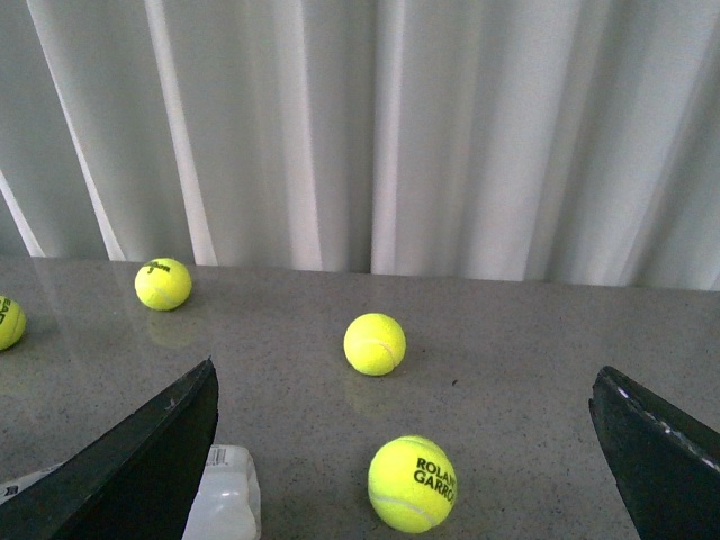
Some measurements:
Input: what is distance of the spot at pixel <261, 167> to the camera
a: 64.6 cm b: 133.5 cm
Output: a
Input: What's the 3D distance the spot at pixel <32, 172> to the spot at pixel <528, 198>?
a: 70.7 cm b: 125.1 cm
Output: a
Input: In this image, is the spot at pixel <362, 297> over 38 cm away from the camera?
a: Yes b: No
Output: a
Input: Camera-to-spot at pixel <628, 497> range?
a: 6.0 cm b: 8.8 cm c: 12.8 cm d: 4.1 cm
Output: b
